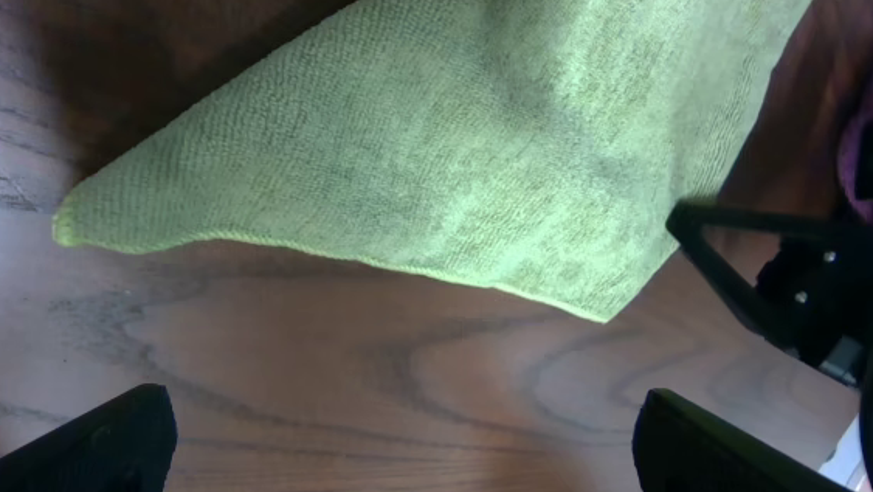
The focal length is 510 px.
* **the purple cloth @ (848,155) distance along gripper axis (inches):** 10.8
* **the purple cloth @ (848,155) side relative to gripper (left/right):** right
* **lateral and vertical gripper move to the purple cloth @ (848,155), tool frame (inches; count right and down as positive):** (12.6, 1.4)
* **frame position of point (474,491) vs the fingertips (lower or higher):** lower
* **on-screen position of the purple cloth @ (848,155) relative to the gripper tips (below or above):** above
